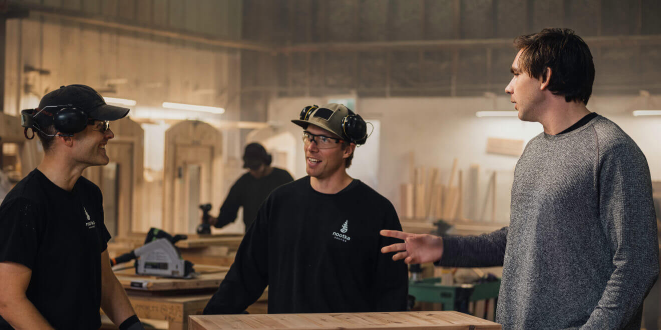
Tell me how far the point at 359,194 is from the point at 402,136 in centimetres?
739

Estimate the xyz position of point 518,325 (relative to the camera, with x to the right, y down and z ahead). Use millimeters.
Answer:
(604, 519, 2027)

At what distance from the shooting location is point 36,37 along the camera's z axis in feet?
26.3

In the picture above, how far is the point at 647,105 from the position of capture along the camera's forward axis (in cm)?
862

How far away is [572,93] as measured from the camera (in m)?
2.02

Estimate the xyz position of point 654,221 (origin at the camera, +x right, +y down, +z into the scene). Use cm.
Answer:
(94, 16, 182)

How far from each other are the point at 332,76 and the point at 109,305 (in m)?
8.33

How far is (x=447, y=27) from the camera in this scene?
998 centimetres

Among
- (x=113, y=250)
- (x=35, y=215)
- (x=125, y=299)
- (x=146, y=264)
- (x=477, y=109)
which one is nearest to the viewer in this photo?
(x=35, y=215)

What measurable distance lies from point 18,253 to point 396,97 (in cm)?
851

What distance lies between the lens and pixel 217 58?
33.9 feet

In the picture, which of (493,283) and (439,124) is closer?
(493,283)

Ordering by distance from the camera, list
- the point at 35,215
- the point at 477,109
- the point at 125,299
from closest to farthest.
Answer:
the point at 35,215
the point at 125,299
the point at 477,109

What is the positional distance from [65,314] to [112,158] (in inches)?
267

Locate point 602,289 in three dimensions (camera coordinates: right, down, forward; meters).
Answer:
(0.81, 0.37, 1.88)

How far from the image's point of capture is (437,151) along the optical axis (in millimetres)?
9766

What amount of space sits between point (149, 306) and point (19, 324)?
1.61m

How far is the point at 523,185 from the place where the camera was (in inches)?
83.0

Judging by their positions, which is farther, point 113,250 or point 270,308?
point 113,250

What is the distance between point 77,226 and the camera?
220cm

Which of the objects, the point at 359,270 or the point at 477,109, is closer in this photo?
the point at 359,270

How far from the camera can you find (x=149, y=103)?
9188mm

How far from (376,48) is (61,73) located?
477 centimetres
